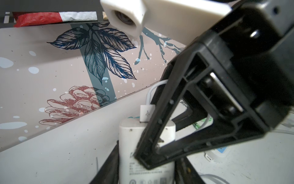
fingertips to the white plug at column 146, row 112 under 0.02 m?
no
